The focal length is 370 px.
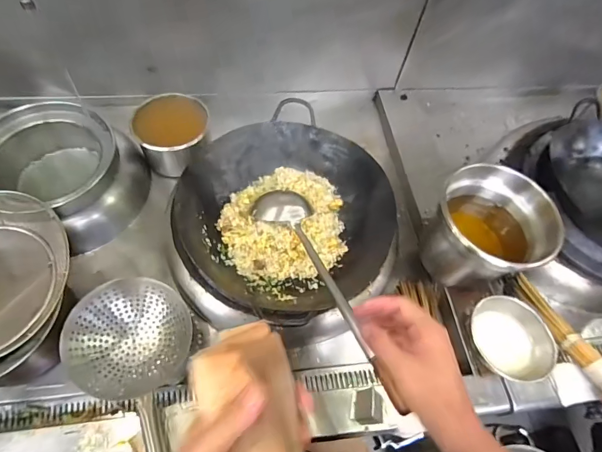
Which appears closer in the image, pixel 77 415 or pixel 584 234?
pixel 77 415

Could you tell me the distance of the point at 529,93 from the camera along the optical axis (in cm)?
123.0

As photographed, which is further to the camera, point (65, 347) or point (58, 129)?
point (58, 129)

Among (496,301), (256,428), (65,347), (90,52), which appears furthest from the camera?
(90,52)

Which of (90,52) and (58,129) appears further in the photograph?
(90,52)

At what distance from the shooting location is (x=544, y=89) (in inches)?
48.20

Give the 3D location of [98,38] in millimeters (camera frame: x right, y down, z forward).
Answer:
(-540, -497, 998)

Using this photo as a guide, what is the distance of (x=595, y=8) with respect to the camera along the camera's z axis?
3.453 ft

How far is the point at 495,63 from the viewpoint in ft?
3.932

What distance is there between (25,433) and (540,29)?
1.587m

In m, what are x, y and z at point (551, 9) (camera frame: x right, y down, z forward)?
(0.700, -0.605, 1.085)

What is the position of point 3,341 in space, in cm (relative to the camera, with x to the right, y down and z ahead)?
(-48.7, 18.8, 58.9)

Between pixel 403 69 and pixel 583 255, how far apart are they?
0.669 m

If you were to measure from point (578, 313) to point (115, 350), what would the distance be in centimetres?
103.1

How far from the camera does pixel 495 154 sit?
39.17 inches

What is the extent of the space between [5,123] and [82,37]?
0.331m

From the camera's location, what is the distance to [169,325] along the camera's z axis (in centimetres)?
76.5

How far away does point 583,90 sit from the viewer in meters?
1.184

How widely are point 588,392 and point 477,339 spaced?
10.22 inches

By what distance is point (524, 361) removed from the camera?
27.84 inches

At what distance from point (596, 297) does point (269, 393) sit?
0.960 m

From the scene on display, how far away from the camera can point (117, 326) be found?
2.436 ft

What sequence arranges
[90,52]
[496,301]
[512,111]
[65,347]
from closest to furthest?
[65,347]
[496,301]
[90,52]
[512,111]
